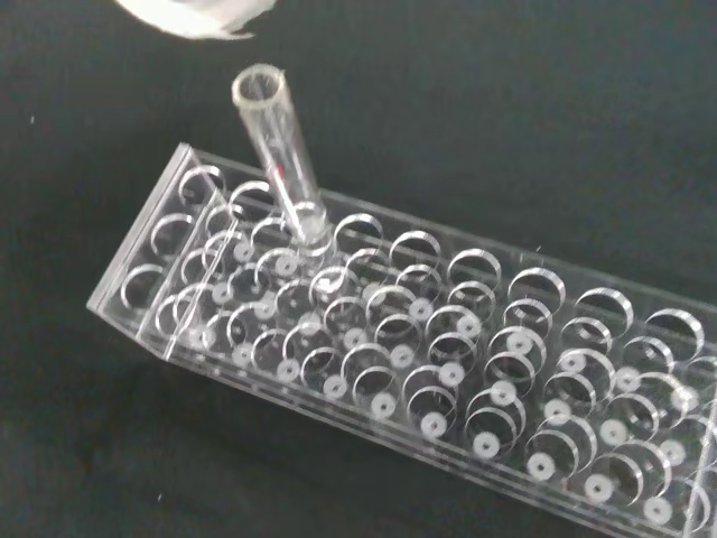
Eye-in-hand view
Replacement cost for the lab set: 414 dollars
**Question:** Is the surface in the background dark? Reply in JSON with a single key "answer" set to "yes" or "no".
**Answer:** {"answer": "yes"}

**Question:** From pixel (680,443), how far is the test tube at (277,146)?
**Answer:** 8.1 inches

**Question:** What depth would a depth sensor at the camera report for pixel (31,268)?
**Answer:** 14.2 inches

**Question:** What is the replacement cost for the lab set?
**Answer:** The replacement cost for the lab set is 414 dollars.

**Question:** which is nearer, the test tube at (277,146) or the rack at (449,370)
**Answer:** The test tube

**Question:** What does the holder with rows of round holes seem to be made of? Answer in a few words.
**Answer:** Clear plastic, possibly acrylic

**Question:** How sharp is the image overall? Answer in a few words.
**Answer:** Slightly soft and blurry

